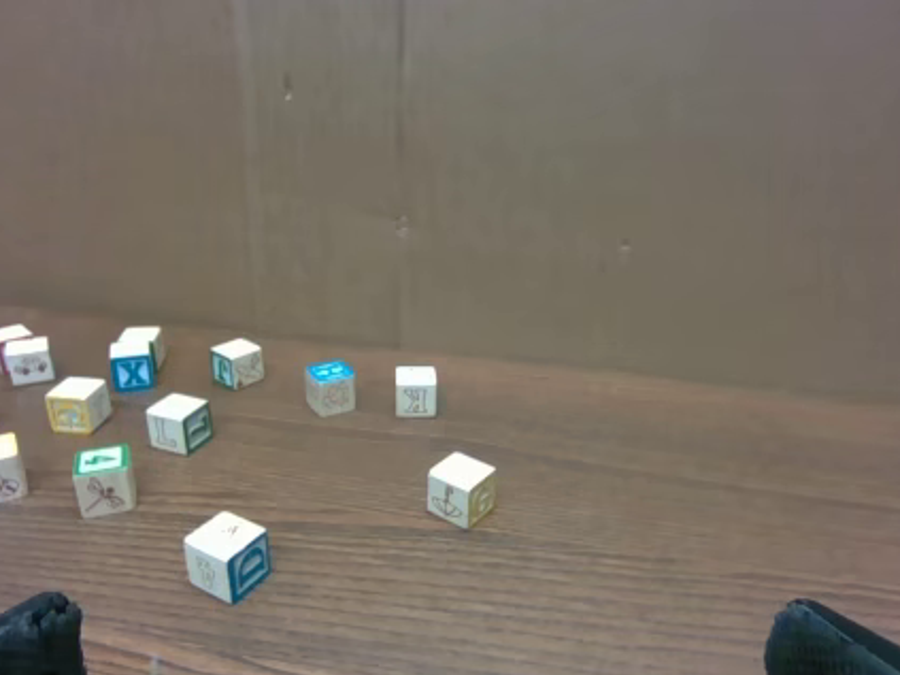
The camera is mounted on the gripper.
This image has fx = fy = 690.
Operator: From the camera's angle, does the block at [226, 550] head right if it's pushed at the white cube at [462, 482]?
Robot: yes
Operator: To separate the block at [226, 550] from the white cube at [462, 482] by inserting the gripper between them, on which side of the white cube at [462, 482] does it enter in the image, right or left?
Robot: left
